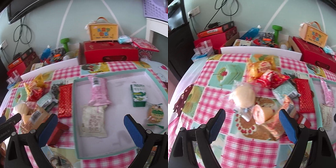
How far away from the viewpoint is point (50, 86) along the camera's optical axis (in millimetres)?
311

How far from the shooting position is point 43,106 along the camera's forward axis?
21.8 centimetres

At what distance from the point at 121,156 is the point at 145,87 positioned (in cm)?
23.4

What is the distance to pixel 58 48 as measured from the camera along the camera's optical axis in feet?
1.884

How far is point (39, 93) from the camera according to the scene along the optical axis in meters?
0.240

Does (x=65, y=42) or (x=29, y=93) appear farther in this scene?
(x=65, y=42)

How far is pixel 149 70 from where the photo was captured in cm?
27.4

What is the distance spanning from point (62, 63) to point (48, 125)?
34.9cm

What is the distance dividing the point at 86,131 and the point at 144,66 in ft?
1.232

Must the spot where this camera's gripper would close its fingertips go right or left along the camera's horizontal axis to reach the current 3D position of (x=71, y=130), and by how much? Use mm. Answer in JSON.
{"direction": "left", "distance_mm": 44}

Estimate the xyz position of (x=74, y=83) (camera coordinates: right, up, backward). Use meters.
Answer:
(-0.033, 0.003, -0.264)

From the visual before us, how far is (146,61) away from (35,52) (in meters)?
0.881

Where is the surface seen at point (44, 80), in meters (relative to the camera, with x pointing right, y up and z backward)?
(-0.183, 0.019, -0.338)

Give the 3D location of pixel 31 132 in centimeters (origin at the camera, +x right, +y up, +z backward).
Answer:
(-5.6, -4.8, -5.8)

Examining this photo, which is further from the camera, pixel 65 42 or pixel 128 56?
pixel 65 42

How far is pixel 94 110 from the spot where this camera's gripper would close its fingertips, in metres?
0.064

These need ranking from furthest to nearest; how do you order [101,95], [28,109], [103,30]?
[103,30]
[28,109]
[101,95]

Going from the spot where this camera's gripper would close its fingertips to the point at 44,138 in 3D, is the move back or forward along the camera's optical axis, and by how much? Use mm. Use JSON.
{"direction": "back", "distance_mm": 62}

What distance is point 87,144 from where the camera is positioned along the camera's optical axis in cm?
14.4

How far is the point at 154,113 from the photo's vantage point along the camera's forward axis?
132mm

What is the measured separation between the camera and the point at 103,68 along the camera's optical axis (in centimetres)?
32.6

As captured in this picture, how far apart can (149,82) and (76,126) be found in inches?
11.75

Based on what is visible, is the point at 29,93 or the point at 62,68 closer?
the point at 29,93

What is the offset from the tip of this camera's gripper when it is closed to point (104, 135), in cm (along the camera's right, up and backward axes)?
(3.4, -7.0, -2.5)

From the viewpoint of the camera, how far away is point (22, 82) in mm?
371

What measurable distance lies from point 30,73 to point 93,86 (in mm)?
405

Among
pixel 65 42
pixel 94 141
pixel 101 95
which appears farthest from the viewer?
pixel 65 42
